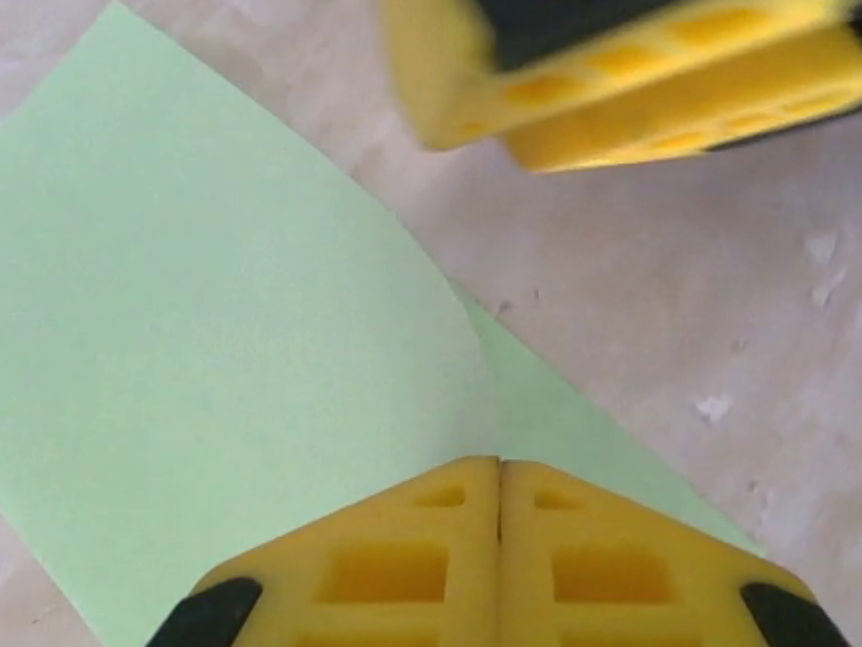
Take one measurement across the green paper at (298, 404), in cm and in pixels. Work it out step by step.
Physical size ~ 10.1 cm
Edge pixels: (95, 628), (429, 262)
Apparent size = sqrt((429 - 95)**2 + (628 - 262)**2) = 495 px
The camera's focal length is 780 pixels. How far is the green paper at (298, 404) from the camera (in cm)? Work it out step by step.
Distance = focal length * physical size / apparent size = 780 * 10.1 / 495 = 15.9 cm
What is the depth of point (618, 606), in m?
0.061
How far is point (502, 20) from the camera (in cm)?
8.2
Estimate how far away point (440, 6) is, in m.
0.087
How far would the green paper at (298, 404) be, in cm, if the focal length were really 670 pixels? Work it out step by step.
Distance = focal length * physical size / apparent size = 670 * 10.1 / 495 = 13.7 cm
